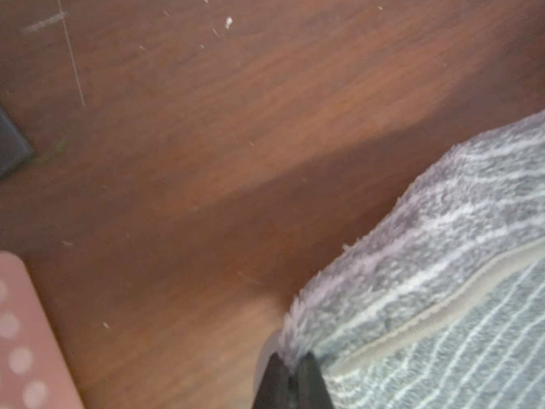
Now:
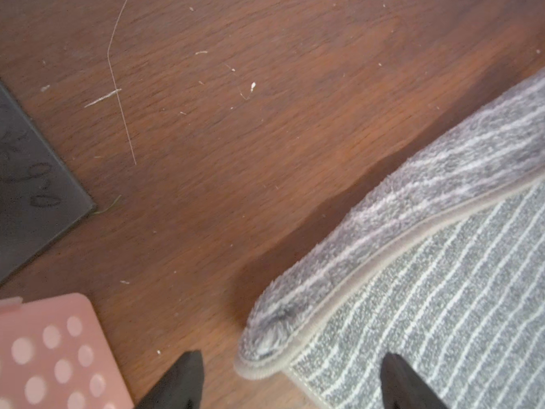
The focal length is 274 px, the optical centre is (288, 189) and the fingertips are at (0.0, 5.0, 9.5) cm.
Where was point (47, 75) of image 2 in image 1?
out of view
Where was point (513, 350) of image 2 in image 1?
[513, 354]
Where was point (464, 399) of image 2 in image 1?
[454, 402]
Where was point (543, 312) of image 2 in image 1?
out of view
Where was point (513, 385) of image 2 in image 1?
[508, 392]
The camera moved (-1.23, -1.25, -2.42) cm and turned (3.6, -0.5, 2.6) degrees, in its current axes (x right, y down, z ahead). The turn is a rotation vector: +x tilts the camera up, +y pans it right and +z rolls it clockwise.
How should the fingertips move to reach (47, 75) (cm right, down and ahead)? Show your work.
Same point in image 1: out of view, so can't triangulate
Estimated depth ≈ 17.1 cm
Right of the camera ≈ -15.1 cm
Down from the camera ≈ -6.7 cm
Offset = (right, down, depth) − fingertips = (-15.1, -6.7, 17.1) − (0.0, 5.0, 9.5) = (-15.1, -11.7, 7.6) cm
Between the fingers? no
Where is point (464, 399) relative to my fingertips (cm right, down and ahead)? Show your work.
Same point in image 1: (454, 402)
Lens distortion: small, but non-square pixels can throw off triangulation
Estimated depth ≈ 17.2 cm
Right of the camera ≈ 11.1 cm
Down from the camera ≈ 12.3 cm
Offset = (right, down, depth) − fingertips = (11.1, 12.3, 17.2) − (0.0, 5.0, 9.5) = (11.1, 7.3, 7.7) cm
Between the fingers? no
